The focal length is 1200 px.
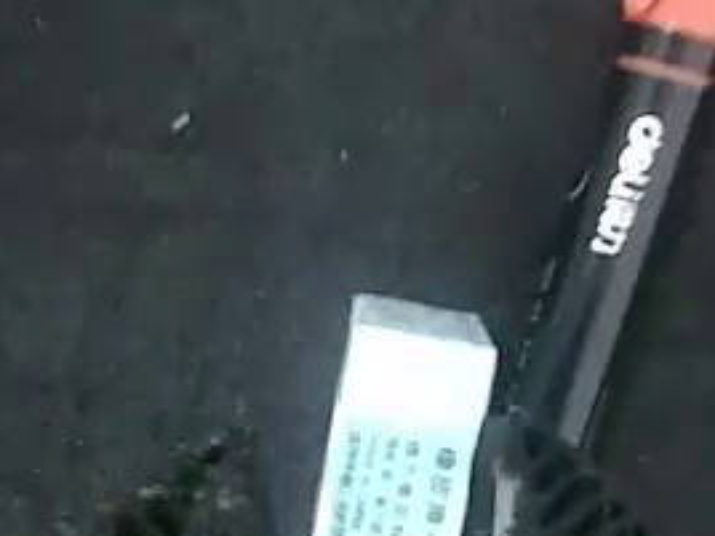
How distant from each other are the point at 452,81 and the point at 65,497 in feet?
0.228

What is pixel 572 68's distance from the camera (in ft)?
0.443

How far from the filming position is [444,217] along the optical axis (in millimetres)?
139

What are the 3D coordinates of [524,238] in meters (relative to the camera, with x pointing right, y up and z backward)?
(0.019, 0.003, -0.139)

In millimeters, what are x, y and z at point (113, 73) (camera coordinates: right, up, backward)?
(-27, 22, -137)

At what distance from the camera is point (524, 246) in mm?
139

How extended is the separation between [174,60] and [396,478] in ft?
0.172

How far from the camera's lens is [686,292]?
13.9 cm

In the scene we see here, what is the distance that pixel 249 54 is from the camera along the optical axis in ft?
0.446

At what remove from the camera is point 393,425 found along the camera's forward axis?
127mm

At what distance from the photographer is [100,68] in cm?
13.7

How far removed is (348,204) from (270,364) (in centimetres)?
2.2

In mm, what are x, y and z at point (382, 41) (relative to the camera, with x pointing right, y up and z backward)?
(3, 25, -136)

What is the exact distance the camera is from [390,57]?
0.136 meters

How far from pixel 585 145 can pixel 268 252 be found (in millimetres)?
39

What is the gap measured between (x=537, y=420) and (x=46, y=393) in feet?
0.194

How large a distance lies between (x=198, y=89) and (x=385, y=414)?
42mm

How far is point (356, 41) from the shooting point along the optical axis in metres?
0.136
